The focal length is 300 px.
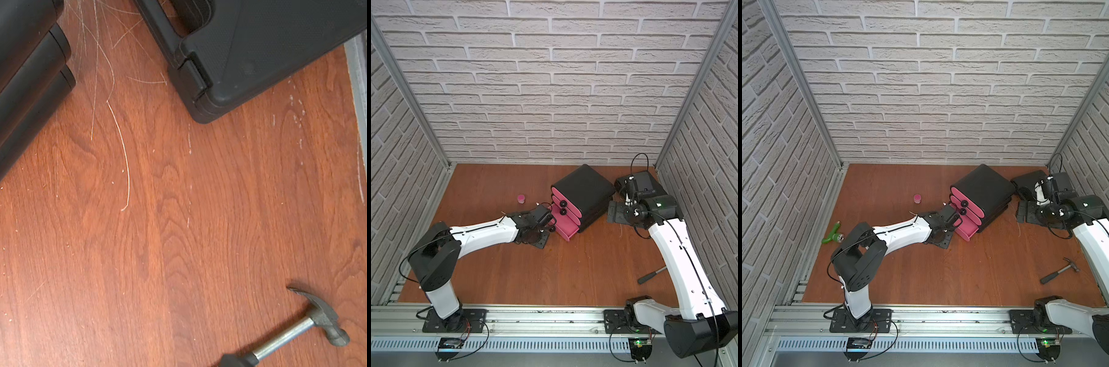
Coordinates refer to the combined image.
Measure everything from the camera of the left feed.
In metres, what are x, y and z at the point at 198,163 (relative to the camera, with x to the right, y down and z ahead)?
(0.011, -0.020, 0.348)

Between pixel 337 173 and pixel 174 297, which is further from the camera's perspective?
pixel 337 173

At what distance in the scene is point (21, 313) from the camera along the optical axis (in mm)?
283

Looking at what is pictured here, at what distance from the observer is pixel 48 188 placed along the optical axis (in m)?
0.30

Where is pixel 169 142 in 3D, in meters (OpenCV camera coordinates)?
(-0.018, -0.041, 0.341)

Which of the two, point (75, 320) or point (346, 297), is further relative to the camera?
point (346, 297)

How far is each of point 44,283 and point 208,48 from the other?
264 mm

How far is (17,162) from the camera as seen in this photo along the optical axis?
29.3 centimetres

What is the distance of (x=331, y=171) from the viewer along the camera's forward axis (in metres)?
0.39

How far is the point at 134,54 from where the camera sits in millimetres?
337

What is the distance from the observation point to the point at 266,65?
1.000 feet

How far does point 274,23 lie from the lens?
0.31 metres

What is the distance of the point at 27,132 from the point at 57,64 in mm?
74

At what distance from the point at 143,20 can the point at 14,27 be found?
21.1 cm

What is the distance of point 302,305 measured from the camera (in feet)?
1.21

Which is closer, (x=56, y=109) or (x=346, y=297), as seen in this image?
(x=56, y=109)

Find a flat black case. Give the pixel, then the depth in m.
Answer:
(257,19), 0.305 m

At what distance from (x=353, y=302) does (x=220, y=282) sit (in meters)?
0.14
